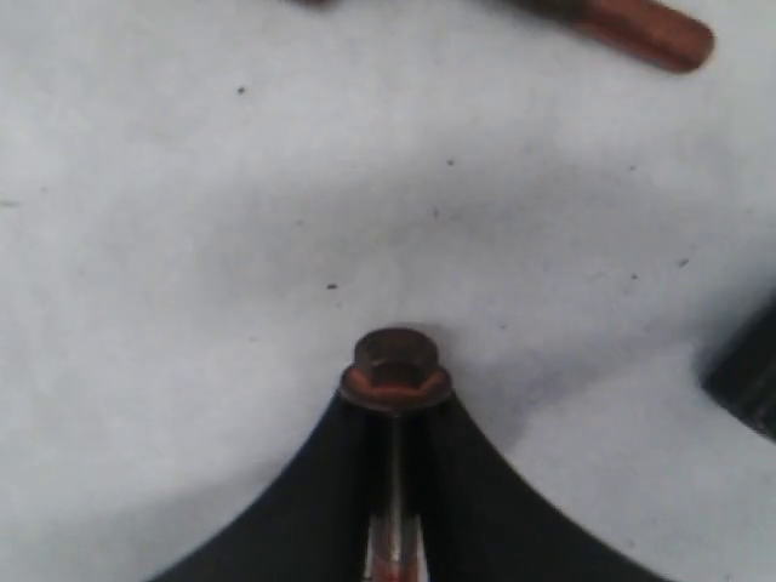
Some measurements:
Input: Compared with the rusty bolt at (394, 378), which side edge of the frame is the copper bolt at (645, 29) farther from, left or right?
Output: Left.
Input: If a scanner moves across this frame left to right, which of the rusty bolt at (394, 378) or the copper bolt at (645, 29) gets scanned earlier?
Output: The rusty bolt.
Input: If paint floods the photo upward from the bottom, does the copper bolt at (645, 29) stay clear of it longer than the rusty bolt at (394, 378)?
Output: Yes.
